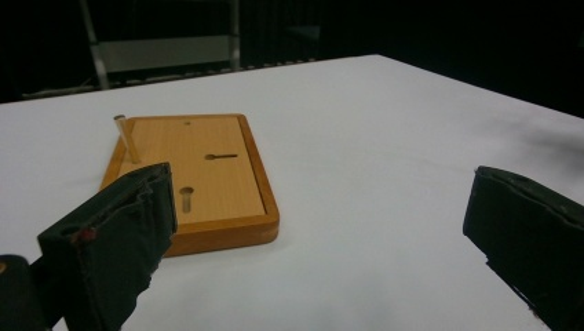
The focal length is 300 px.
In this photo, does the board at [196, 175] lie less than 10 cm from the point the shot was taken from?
no

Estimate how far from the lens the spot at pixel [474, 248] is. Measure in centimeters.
22.6 cm

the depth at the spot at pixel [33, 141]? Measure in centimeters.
29.0 cm

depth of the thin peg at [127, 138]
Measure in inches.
9.4 in

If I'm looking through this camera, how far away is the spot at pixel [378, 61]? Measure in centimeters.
68.1 cm

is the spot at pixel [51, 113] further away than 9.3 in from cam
yes

